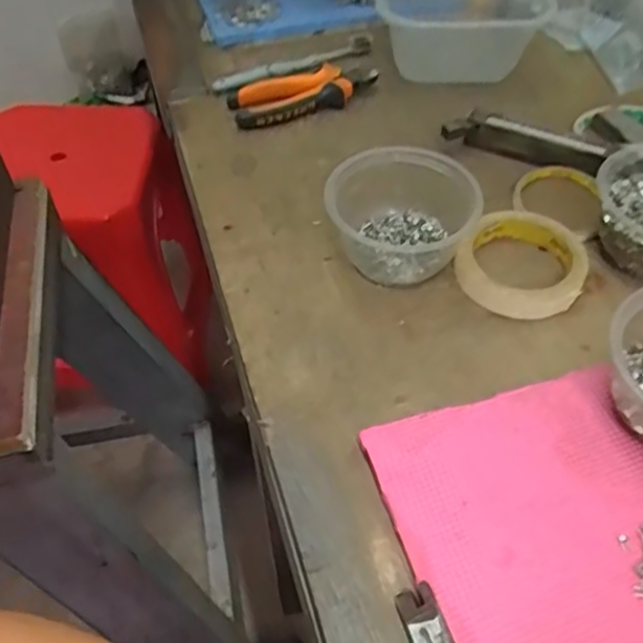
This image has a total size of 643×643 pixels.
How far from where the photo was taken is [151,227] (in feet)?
3.311

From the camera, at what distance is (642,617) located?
1.215 feet

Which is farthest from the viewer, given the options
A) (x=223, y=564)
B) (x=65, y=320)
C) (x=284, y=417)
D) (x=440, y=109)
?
(x=223, y=564)

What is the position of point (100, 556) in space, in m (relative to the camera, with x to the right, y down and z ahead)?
(-0.205, 0.218, 0.638)

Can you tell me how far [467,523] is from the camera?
40.5cm

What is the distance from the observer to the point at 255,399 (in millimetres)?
473

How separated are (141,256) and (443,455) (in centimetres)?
73.7

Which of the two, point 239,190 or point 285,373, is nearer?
point 285,373

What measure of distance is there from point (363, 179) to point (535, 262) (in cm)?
15.7

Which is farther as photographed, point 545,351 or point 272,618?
point 272,618

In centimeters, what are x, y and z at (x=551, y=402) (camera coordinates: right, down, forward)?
(15.2, 5.4, 45.5)

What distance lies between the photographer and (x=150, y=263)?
1.070 metres

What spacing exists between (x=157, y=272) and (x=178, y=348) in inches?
6.55

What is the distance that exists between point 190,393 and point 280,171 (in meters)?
0.481

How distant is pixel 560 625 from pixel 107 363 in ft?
2.206

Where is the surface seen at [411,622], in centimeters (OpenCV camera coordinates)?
(4.8, 16.2, 37.1)

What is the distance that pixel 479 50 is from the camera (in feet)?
2.156

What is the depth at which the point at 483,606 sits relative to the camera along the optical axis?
0.375 metres

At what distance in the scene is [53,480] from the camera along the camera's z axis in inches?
22.03

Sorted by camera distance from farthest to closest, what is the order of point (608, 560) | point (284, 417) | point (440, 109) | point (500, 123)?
1. point (440, 109)
2. point (500, 123)
3. point (284, 417)
4. point (608, 560)

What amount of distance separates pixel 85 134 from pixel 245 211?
1.885 feet

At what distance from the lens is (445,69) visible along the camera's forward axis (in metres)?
0.686
